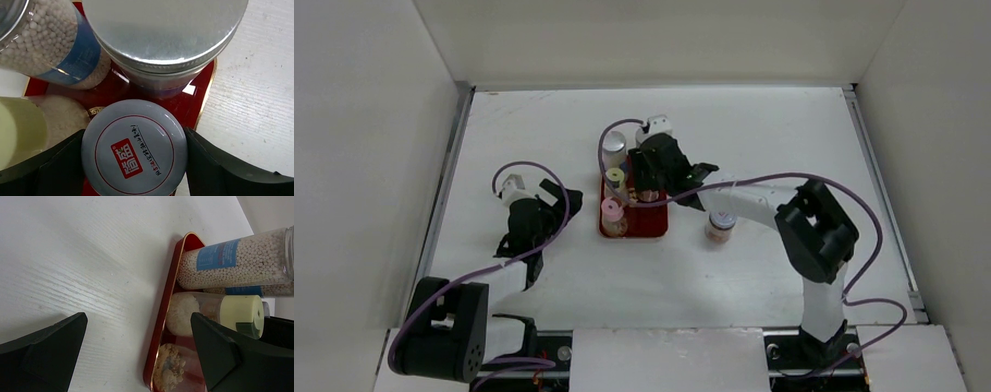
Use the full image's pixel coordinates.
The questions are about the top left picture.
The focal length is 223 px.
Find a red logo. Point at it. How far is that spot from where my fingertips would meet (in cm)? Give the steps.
Where the fingertips would meet: at (135, 133), depth ≈ 14.9 cm
Red logo: at (133, 154), depth ≈ 12.0 cm
Ahead = object depth - fingertip depth = 12.0 - 14.9 = -2.9 cm
Right of the fingertips ≈ 0.0 cm
Down from the fingertips ≈ 0.7 cm
Distance = √(ahead² + right² + down²) = √((-2.9)² + 0.0² + 0.7²) = 3.0 cm
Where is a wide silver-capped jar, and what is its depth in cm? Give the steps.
Position in the image: (165, 13)
Edges: (94, 31), (235, 31)
Span in pixels = 235 - 94 = 141 px
Actual span ≈ 4.8 cm
Depth = focal length · actual span / span in pixels = 223 · 4.8 / 141 = 7.6 cm
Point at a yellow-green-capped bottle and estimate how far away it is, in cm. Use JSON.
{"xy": [1, 133], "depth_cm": 11.9}
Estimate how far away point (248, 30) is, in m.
0.220
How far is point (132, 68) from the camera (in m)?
0.085
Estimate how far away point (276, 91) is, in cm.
21.5
